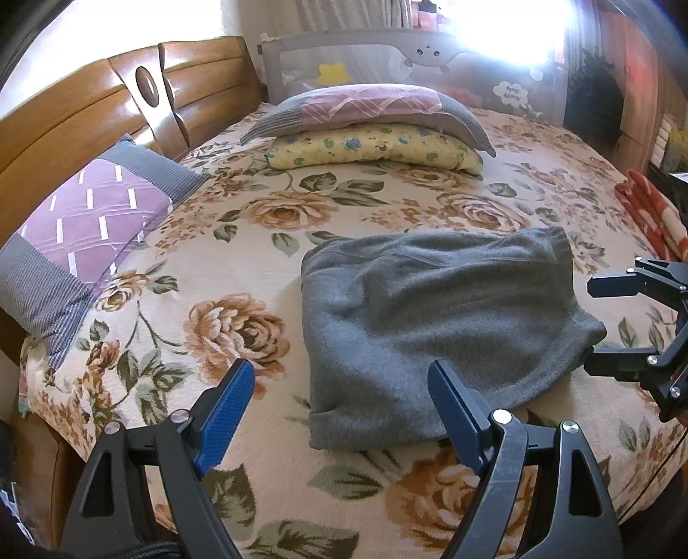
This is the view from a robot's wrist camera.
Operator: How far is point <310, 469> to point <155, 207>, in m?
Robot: A string stretched from point <310, 469> to point <155, 207> would measure 0.622 meters.
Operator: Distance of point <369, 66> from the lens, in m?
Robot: As far as I can tell, point <369, 66> is 1.103 meters from the camera.
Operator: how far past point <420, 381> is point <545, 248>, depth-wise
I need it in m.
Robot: The range offset of point <545, 248> beyond point <420, 381> is 0.042 meters.
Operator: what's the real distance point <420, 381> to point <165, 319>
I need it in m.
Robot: Taking depth into account, point <420, 381> and point <165, 319> are 0.332 meters apart.
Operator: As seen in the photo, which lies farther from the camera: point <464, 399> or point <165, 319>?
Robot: Depth comparison of point <464, 399> and point <165, 319>: the farther is point <165, 319>.
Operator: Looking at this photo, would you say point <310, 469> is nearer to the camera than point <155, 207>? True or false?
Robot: True.
